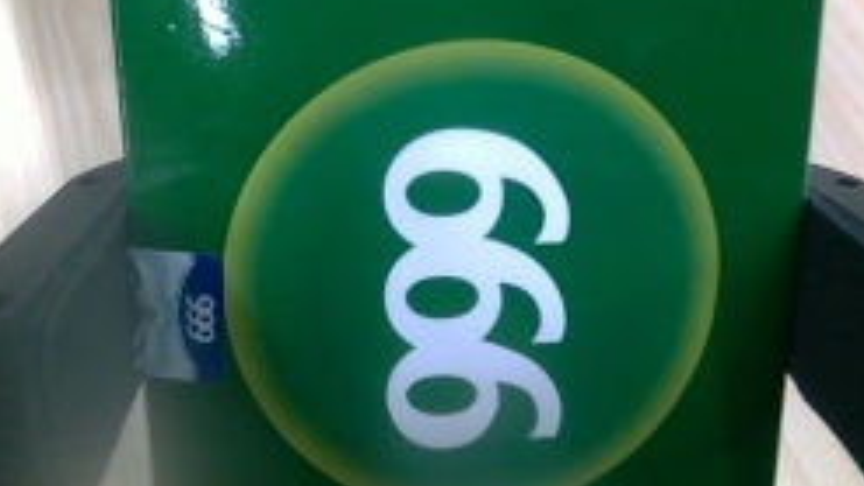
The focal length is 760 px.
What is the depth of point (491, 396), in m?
0.086
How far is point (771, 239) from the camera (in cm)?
8.4
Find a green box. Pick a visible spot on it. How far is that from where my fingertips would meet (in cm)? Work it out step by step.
Where the fingertips would meet: at (450, 208), depth ≈ 11.2 cm
Green box: at (466, 78), depth ≈ 8.1 cm
Ahead = object depth − fingertip depth = 8.1 − 11.2 = -3.1 cm
Right of the fingertips ≈ -0.1 cm
Down from the fingertips ≈ -1.6 cm
Distance = √(ahead² + right² + down²) = √((-3.1)² + (-0.1)² + (-1.6)²) = 3.5 cm
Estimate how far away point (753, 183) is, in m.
0.083
